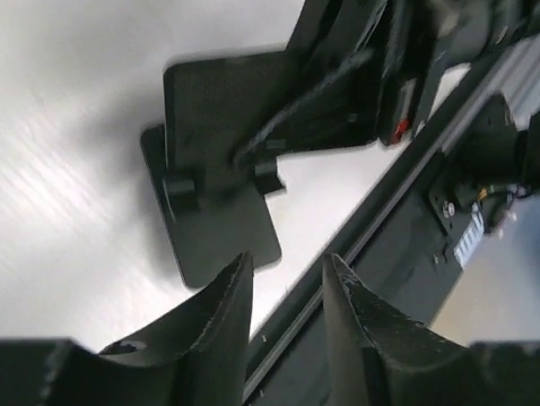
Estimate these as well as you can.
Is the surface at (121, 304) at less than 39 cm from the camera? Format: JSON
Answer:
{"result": true}
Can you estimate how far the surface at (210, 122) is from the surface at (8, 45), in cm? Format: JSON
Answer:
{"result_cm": 13.4}
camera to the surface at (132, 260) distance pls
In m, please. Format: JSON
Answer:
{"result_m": 0.298}
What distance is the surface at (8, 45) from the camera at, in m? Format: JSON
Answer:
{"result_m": 0.257}
